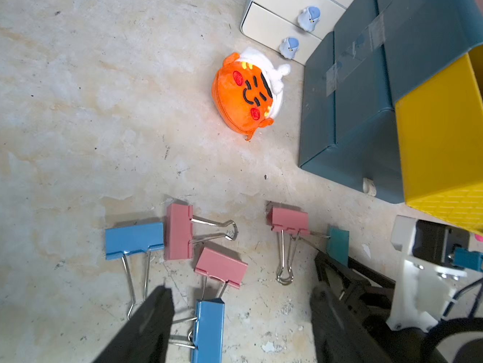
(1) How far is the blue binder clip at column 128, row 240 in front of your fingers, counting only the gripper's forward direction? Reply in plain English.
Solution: Counting only the direction the gripper points, the blue binder clip at column 128, row 240 is ahead of the jaw tips by 10.7 centimetres.
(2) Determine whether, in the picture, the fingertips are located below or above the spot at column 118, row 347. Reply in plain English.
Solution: In the picture, the fingertips are above the spot at column 118, row 347.
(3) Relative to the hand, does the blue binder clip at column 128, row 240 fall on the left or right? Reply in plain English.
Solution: The side of the gripper that the blue binder clip at column 128, row 240 is on is the left.
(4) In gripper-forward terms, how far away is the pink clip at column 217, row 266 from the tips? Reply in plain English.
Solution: Looking down the gripper's axis, the fingertips are behind the pink clip at column 217, row 266 by 11.3 centimetres.
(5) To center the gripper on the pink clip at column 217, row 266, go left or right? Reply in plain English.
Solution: The pink clip at column 217, row 266 is positioned to the gripper's left.
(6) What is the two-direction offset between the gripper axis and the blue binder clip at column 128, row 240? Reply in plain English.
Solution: To center the blue binder clip at column 128, row 240 on the tool axis, the gripper moves 11.1 centimetres to the left and 7.8 centimetres down.
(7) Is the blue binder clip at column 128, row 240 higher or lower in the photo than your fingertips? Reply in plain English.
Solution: In the photo, the blue binder clip at column 128, row 240 appears higher than the fingertips.
